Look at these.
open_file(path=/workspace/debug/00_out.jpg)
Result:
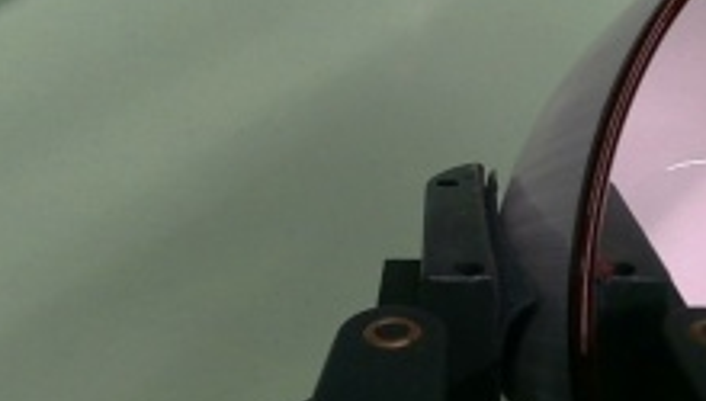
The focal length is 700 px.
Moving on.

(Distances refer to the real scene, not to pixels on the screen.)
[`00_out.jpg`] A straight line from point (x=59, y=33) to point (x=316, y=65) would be 0.080 m long.
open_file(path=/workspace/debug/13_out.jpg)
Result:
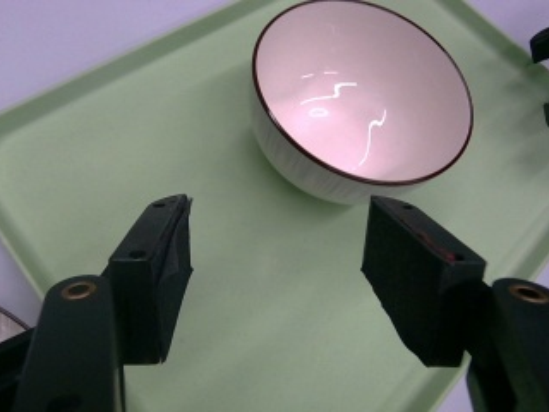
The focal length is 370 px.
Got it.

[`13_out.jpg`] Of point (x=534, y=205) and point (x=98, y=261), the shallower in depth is point (x=98, y=261).
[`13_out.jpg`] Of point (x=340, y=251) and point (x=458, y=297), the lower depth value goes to point (x=458, y=297).
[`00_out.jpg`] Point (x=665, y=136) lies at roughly 0.157 m from the camera.
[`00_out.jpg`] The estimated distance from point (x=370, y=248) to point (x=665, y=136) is 0.108 m.
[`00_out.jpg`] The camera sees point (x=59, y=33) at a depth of 0.228 m.
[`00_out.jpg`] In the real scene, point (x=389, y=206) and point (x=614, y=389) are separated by 0.166 m, point to point.
